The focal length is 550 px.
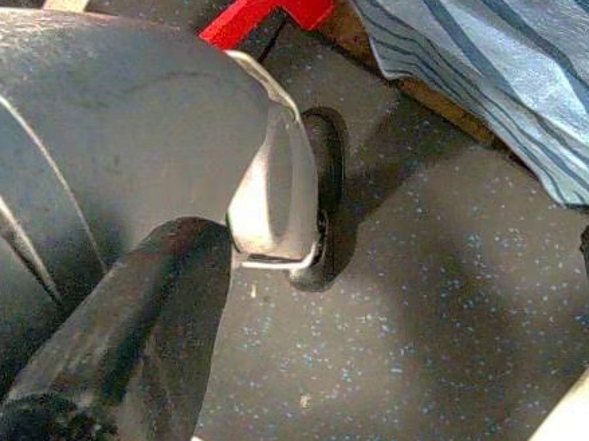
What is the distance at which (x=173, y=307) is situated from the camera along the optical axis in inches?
2.79

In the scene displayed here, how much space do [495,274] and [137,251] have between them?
55.4 centimetres

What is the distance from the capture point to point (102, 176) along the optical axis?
0.346 ft

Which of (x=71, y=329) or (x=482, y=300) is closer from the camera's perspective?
(x=71, y=329)

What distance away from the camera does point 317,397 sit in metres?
0.636

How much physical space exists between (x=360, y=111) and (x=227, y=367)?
0.340m

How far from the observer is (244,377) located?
2.142ft

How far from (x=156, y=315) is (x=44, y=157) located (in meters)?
0.043

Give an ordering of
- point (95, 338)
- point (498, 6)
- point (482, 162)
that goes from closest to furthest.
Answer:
point (95, 338)
point (498, 6)
point (482, 162)

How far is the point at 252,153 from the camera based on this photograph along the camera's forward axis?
0.734 ft

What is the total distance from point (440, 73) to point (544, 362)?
350 mm

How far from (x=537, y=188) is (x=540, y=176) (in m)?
0.045

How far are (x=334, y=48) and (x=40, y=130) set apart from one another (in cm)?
53.5

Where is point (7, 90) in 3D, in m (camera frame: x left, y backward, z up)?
(0.048, -0.093, 0.022)

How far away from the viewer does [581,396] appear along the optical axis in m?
0.557

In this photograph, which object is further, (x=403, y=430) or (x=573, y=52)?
(x=403, y=430)

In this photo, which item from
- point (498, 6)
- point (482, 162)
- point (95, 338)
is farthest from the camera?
point (482, 162)

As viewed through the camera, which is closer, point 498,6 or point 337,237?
point 498,6

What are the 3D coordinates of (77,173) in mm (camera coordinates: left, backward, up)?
(39, -99, 8)

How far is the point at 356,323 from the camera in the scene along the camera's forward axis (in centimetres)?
61.6

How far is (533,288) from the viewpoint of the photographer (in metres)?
0.568

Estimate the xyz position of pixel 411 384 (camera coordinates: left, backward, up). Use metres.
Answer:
(-0.134, -0.611, -0.187)

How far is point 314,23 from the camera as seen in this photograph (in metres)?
0.601
